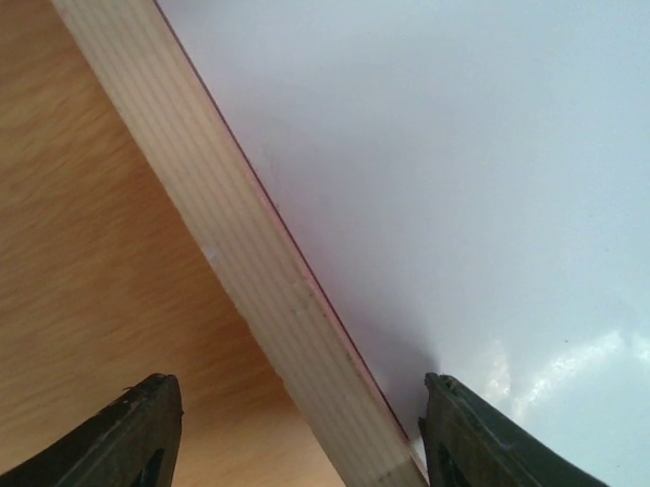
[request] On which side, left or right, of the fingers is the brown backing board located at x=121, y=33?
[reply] It's left for the brown backing board located at x=121, y=33.
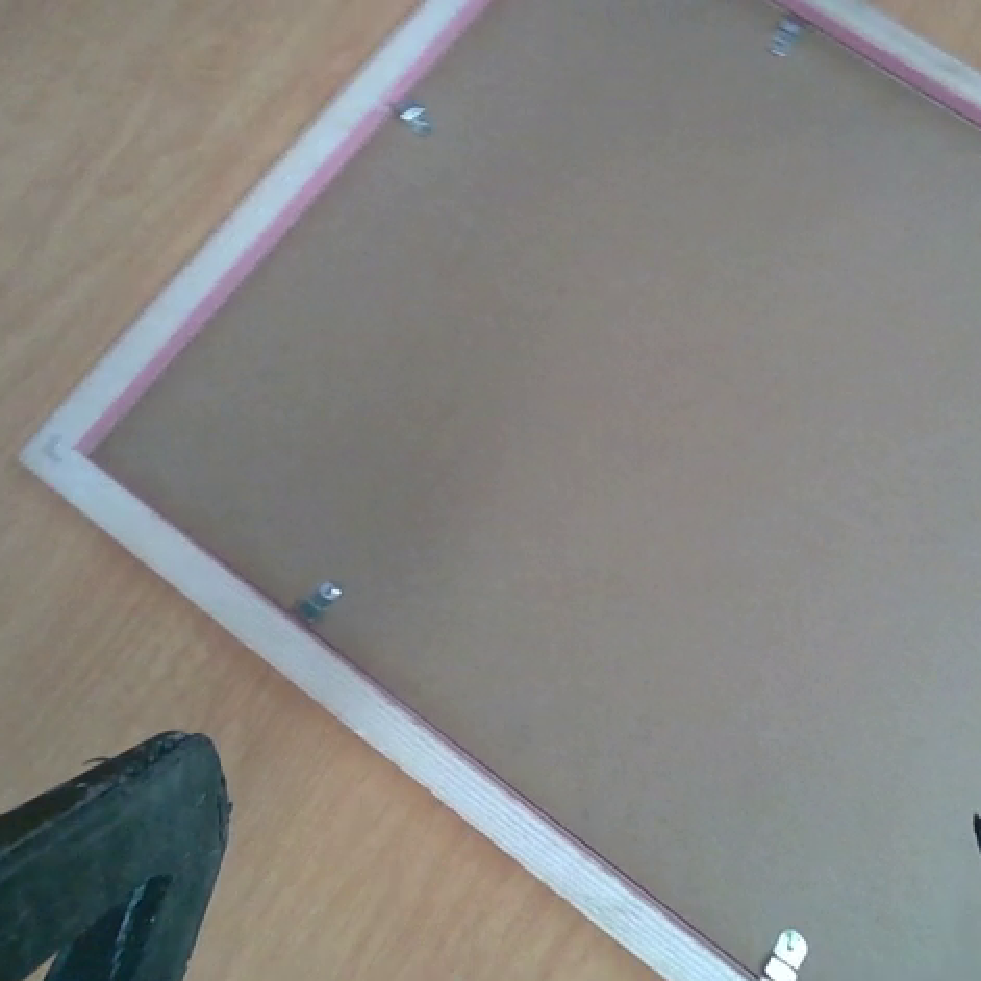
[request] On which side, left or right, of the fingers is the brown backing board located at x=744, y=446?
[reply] It's right for the brown backing board located at x=744, y=446.
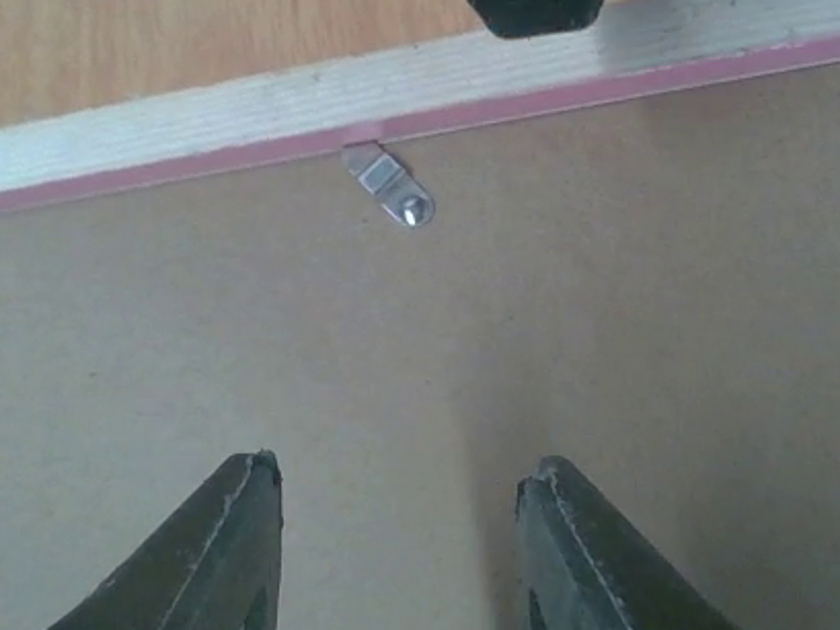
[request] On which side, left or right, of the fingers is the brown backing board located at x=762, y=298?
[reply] It's right for the brown backing board located at x=762, y=298.
